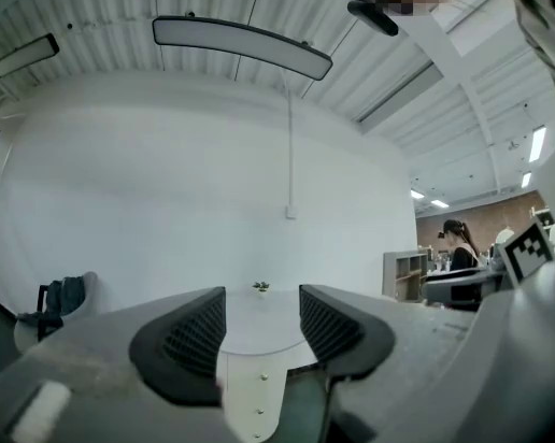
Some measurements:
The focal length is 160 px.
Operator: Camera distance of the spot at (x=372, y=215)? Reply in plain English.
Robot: That's 156.1 centimeters.
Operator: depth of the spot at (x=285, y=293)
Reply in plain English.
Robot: 112.7 centimeters, roughly.
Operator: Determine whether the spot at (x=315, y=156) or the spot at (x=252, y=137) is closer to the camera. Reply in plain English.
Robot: Going with the spot at (x=252, y=137).
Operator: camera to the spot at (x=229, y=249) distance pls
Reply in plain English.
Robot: Depth: 102.4 centimeters.
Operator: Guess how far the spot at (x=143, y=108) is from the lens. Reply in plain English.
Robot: Approximately 85.3 centimeters.
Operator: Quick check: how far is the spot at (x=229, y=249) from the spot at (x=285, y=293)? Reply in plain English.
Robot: About 49.9 centimeters, straight-line.
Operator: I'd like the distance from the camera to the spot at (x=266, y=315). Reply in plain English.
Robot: Roughly 75.8 centimeters.
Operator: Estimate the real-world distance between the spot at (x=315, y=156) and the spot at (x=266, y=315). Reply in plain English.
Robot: 128.2 centimeters or so.
